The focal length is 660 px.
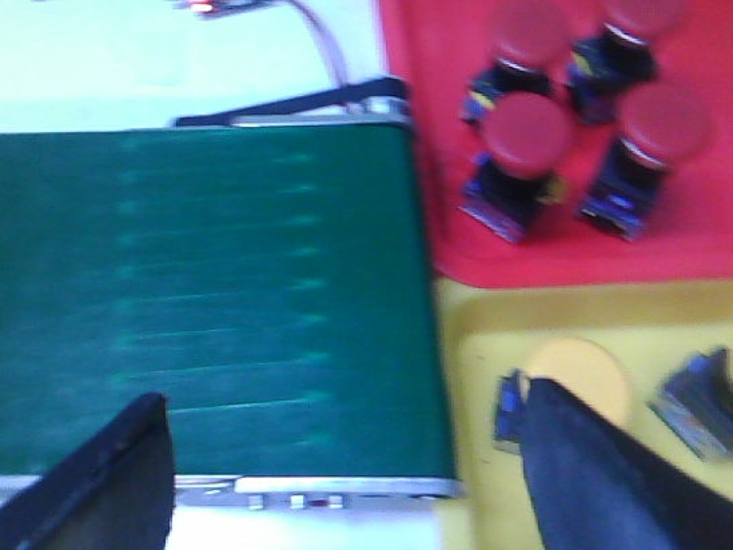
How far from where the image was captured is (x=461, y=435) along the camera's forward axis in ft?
1.00

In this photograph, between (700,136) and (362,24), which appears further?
(362,24)

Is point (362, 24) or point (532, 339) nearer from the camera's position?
point (532, 339)

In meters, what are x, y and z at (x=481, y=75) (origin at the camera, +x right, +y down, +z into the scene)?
(0.057, -0.100, 0.330)

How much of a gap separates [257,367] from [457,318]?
0.10 meters

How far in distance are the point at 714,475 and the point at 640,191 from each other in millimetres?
132

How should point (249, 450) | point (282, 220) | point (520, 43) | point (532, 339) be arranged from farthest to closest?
point (532, 339) > point (520, 43) > point (282, 220) > point (249, 450)

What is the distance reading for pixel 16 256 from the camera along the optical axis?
26.0cm

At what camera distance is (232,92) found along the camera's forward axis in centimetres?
38.3

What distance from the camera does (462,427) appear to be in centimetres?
30.7

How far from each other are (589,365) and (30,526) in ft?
0.68

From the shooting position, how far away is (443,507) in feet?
0.89

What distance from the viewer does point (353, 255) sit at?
0.869 feet

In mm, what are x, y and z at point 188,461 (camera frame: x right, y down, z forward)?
(-63, 66, 232)

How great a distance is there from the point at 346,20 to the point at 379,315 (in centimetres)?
23.1

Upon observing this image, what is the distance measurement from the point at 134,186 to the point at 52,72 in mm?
165

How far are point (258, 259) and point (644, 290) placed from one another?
0.18 metres

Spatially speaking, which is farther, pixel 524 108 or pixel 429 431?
pixel 524 108

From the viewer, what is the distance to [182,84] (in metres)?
0.38

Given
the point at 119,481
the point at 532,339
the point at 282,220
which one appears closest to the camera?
the point at 119,481

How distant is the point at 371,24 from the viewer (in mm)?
405

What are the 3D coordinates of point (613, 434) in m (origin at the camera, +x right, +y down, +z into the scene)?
(0.034, 0.022, 0.094)

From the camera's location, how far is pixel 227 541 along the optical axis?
0.29 meters
